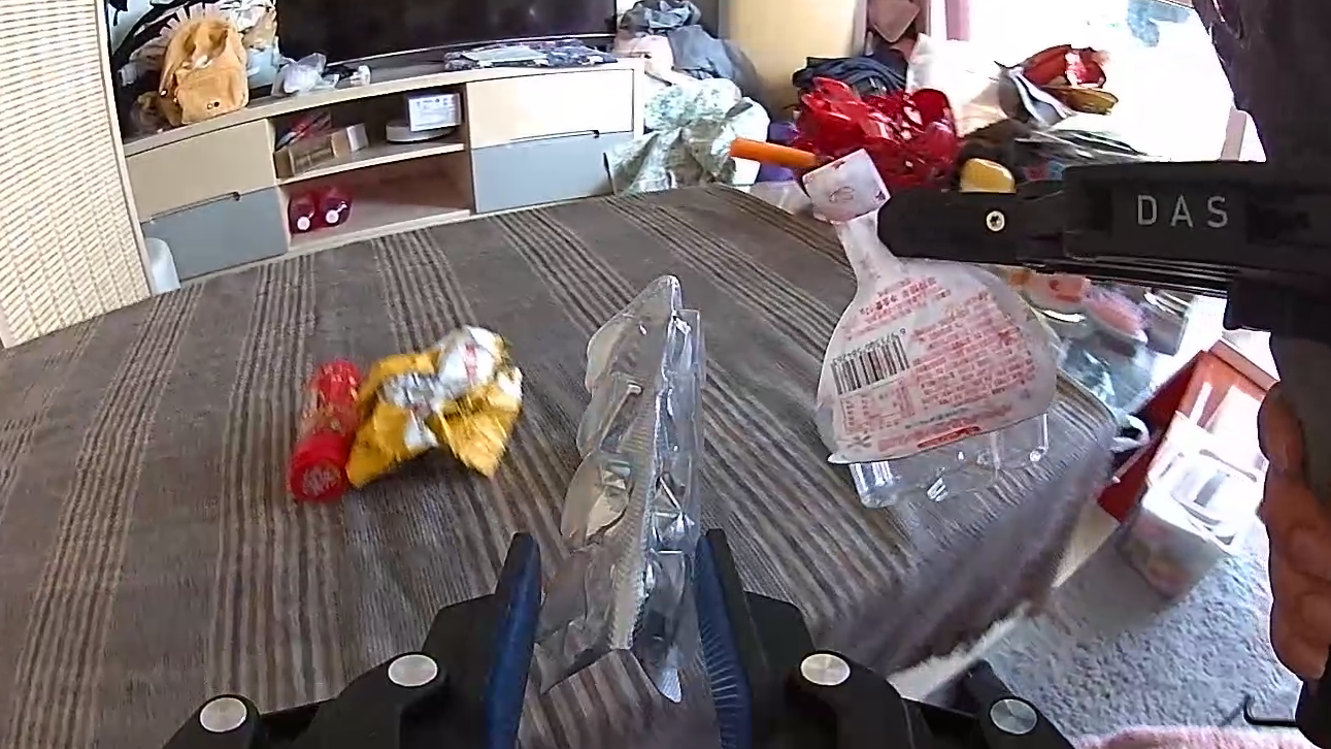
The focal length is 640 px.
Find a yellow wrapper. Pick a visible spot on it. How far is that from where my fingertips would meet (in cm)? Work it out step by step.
Where the fingertips would meet: pixel (620, 557), depth ≈ 13.1 cm
Yellow wrapper: pixel (456, 394), depth ≈ 29.8 cm
Ahead = object depth - fingertip depth = 29.8 - 13.1 = 16.7 cm
Right of the fingertips ≈ -7.9 cm
Down from the fingertips ≈ -3.4 cm
Distance = √(ahead² + right² + down²) = √(16.7² + (-7.9)² + (-3.4)²) = 18.8 cm
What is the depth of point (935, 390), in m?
0.16
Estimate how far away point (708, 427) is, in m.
0.34
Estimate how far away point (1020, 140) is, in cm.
57.5
